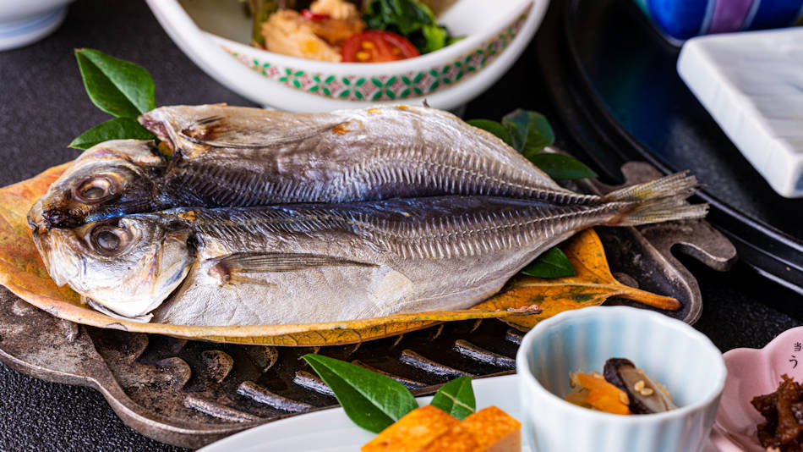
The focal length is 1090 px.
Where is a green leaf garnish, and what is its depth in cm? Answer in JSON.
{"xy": [363, 393], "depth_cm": 35.7}
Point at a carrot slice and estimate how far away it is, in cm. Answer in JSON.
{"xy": [603, 394], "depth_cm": 31.9}
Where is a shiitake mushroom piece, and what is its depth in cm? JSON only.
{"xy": [636, 388], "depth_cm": 31.5}
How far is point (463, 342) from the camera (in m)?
0.40
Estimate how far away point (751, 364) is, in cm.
36.9
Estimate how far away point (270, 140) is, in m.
0.41
